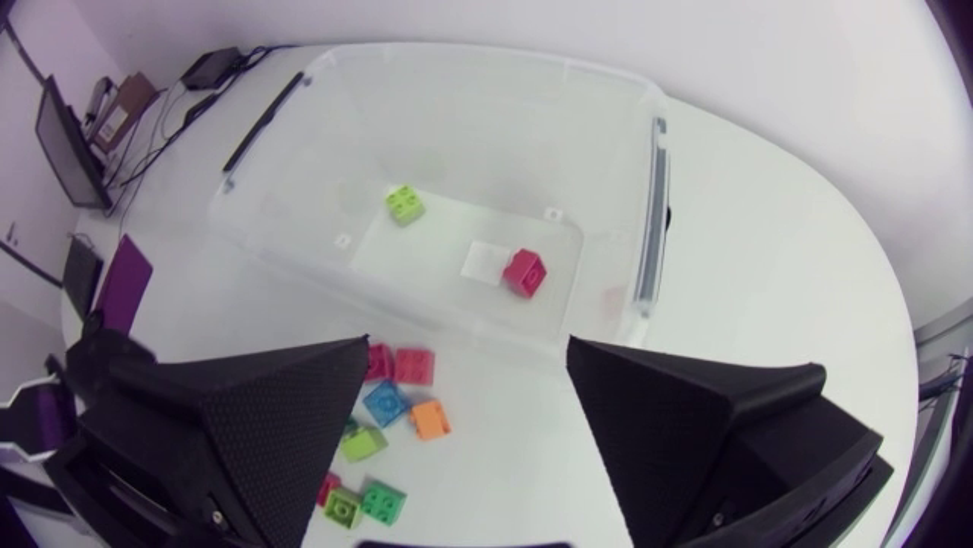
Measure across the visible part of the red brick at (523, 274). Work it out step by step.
True size ≈ 4.0 cm
Edge pixels: (513, 293), (536, 253)
Size in the image = sqrt((536 - 513)^2 + (293 - 253)^2) = 46 px
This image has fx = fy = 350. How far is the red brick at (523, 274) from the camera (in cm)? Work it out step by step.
Depth = focal length * true size / size in the image = 350 * 4.0 / 46 = 30.4 cm
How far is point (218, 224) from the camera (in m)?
0.188
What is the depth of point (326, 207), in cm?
31.1
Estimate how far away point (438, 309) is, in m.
0.143
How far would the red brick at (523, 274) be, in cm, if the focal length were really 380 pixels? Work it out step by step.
Depth = focal length * true size / size in the image = 380 * 4.0 / 46 = 33.0 cm
